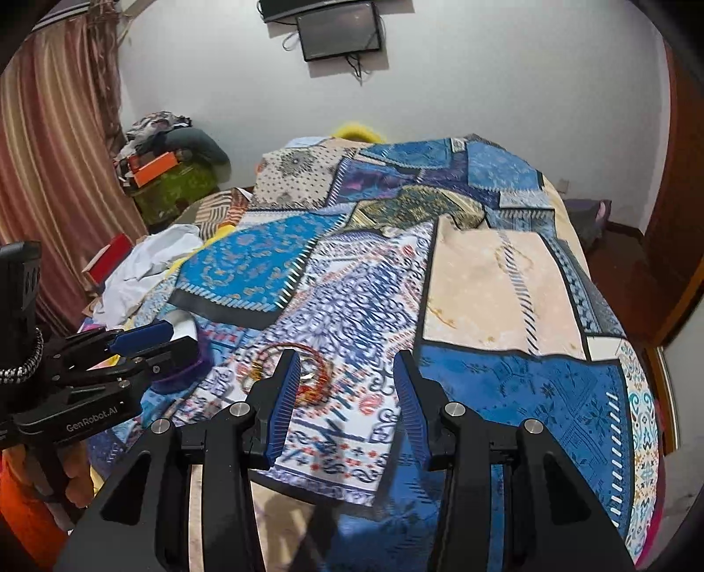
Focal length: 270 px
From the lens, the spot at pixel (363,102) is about 118.9 centimetres away.
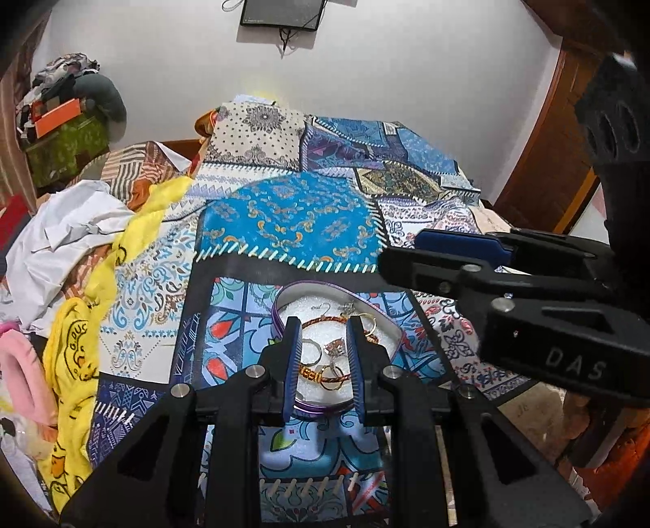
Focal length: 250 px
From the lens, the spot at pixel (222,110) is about 49.8 centimetres away.
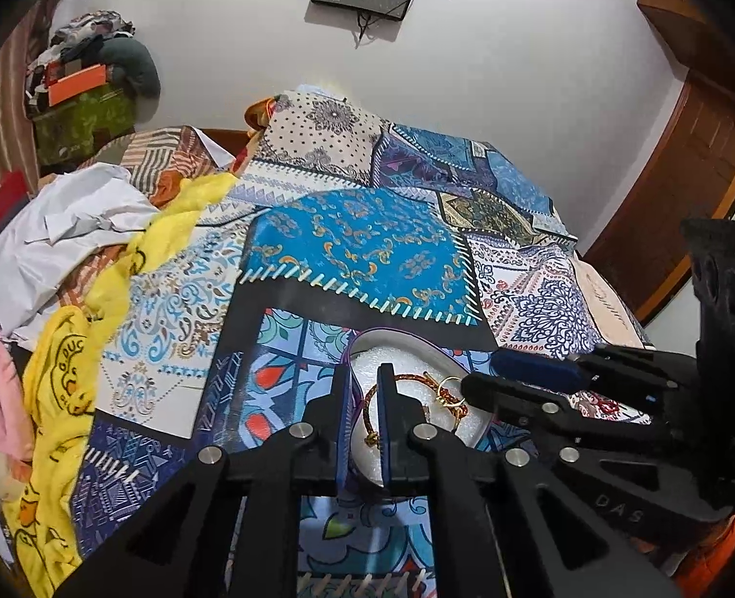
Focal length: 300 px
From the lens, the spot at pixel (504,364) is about 14.5 centimetres away.
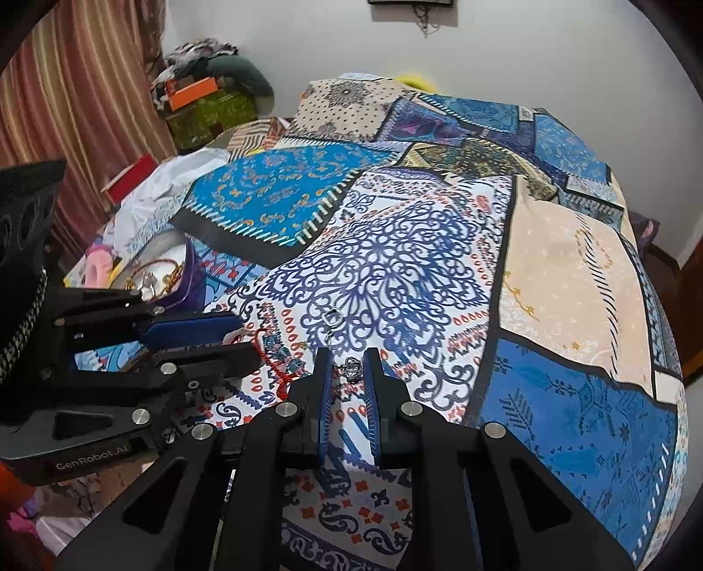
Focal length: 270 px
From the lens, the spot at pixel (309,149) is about 37.0 centimetres away.
